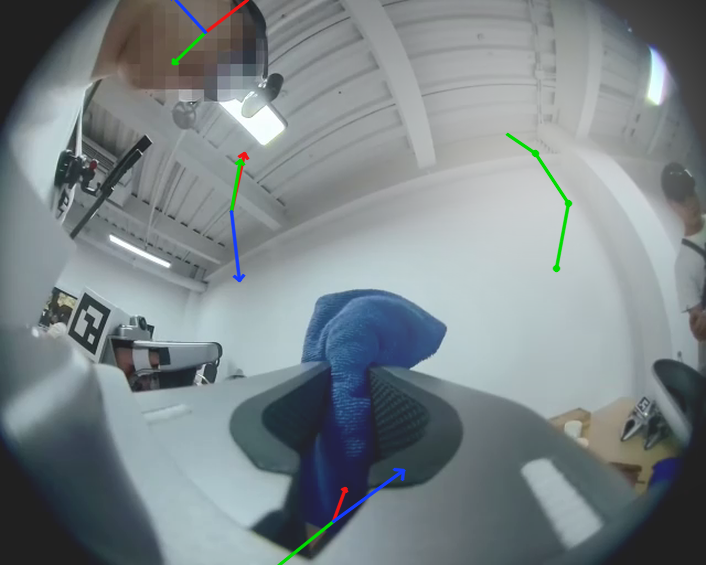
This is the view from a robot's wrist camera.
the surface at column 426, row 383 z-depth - 3 inches.
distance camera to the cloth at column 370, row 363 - 4 inches.
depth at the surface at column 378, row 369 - 4 inches.
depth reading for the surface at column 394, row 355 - 4 inches.
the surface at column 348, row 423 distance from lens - 3 inches.
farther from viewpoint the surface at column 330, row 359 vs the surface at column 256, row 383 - The surface at column 330, row 359.
